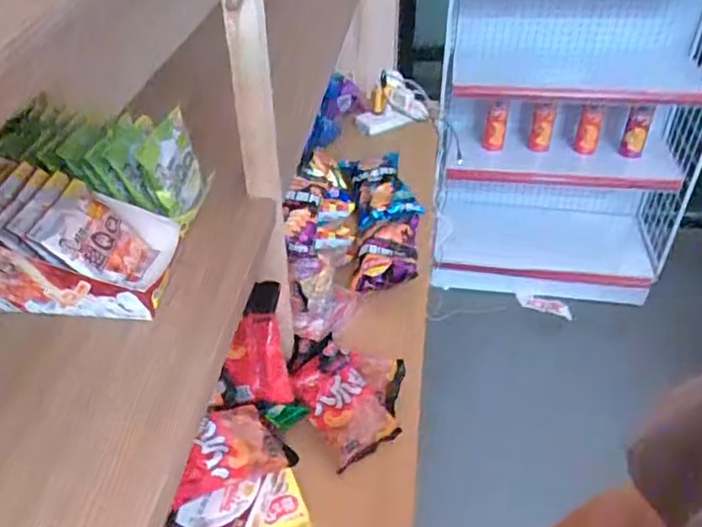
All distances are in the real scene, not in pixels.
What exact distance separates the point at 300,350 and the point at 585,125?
4.985 feet

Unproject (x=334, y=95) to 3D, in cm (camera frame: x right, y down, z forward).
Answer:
(-4.3, -42.8, 158.5)

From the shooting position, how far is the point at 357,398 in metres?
0.88

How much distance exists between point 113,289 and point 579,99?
172.4cm

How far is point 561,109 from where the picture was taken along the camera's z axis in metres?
2.00

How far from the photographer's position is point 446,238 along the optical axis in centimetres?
221.4

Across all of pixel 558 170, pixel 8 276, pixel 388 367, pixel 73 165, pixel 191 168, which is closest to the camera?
pixel 8 276

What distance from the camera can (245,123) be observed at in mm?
721

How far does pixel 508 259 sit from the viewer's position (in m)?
2.47

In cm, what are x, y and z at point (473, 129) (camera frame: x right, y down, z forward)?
(40.8, -44.7, 211.7)

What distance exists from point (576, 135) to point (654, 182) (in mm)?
295

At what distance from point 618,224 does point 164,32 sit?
83.77 inches

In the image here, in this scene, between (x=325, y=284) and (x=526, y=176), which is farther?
(x=526, y=176)

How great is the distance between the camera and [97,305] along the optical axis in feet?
1.96

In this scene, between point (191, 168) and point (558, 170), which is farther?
point (558, 170)

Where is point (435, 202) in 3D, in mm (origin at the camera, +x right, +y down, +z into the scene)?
(279, -203, 2092)

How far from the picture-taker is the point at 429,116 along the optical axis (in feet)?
5.70

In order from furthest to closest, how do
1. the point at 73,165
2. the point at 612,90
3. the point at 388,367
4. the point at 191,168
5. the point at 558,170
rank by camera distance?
the point at 558,170 > the point at 612,90 > the point at 388,367 > the point at 191,168 > the point at 73,165

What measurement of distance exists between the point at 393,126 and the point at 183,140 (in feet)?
3.48

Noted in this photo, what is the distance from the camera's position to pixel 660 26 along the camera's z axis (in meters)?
1.86

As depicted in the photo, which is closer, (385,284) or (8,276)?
(8,276)

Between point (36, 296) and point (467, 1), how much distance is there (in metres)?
1.77

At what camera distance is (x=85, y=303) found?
59.7 cm
